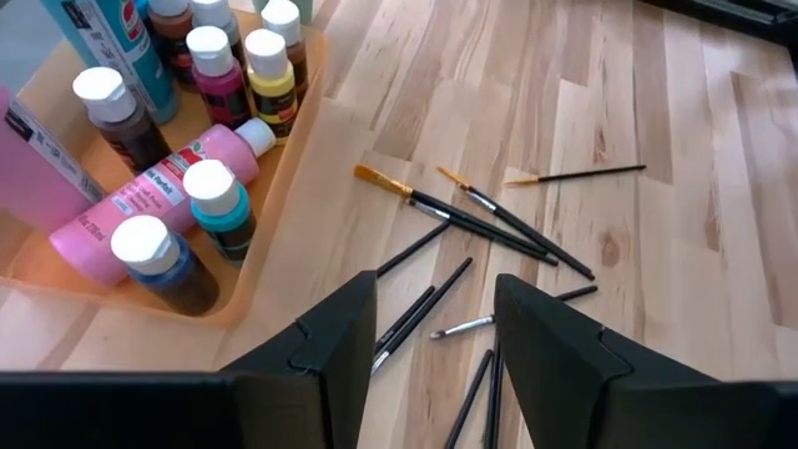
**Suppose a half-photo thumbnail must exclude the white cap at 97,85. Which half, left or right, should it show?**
Right.

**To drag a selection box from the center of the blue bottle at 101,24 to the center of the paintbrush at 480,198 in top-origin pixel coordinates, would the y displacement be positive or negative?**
Positive.

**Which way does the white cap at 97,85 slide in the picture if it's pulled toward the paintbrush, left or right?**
Right.

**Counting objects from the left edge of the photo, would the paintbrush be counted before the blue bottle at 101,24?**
No.

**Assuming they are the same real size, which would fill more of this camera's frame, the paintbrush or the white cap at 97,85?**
The white cap.

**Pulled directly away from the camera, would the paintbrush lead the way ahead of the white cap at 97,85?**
Yes.

